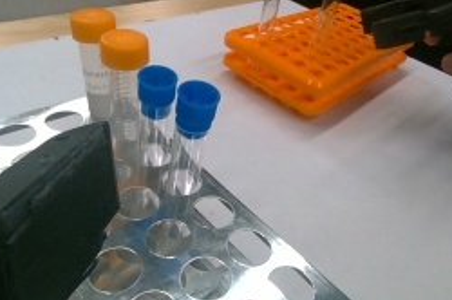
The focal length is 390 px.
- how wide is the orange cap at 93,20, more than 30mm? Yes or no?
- No.
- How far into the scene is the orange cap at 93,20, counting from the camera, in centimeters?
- 18.4cm, roughly.
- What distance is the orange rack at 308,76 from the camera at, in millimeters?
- Somewhere near 358mm.
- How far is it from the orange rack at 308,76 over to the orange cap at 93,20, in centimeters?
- The distance is about 21.1cm.
